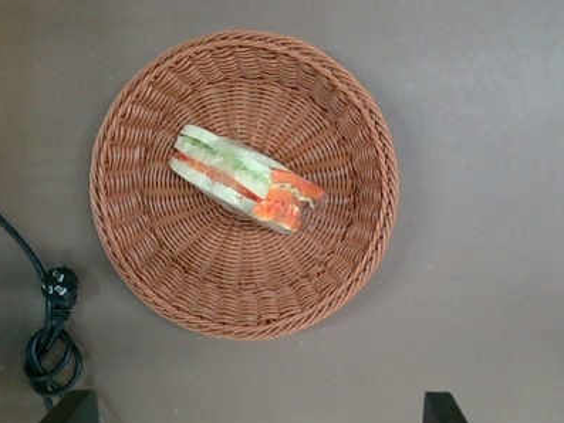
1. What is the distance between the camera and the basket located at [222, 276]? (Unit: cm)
57.4
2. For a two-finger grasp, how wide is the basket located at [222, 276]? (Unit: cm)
28.9
